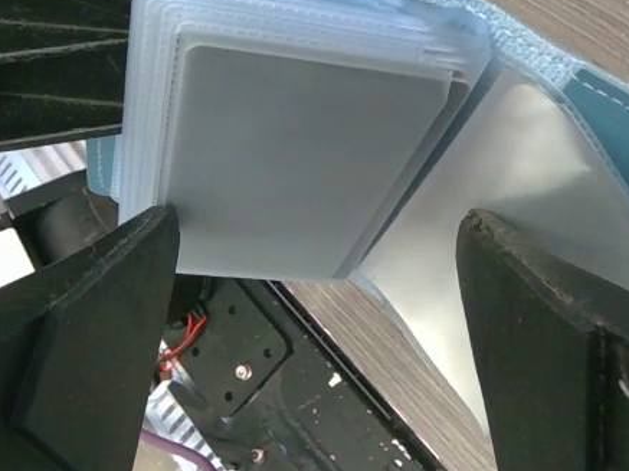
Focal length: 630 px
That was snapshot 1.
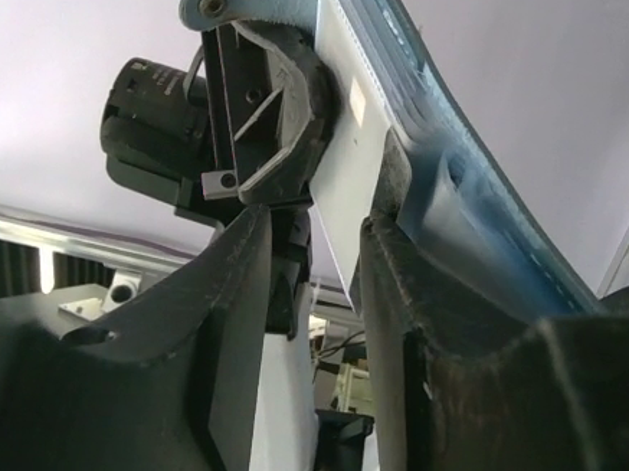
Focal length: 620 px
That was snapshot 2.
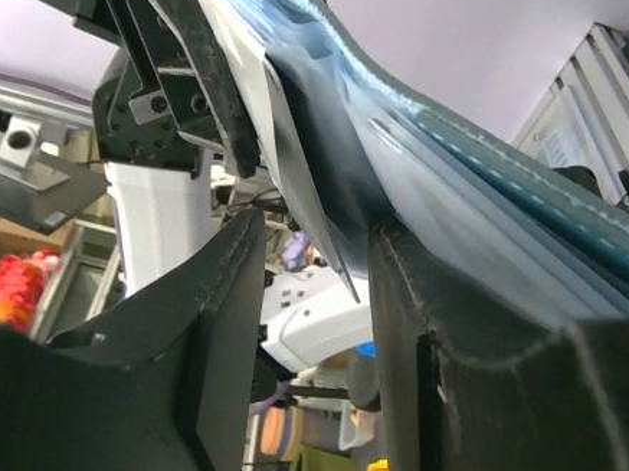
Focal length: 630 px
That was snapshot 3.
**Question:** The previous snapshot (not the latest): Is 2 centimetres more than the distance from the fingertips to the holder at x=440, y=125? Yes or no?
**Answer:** no

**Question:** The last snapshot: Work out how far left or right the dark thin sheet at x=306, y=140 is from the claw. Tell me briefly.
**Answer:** 0.1 centimetres left, more or less.

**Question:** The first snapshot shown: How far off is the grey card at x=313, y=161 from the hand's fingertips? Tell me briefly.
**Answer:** 2.5 centimetres, roughly.

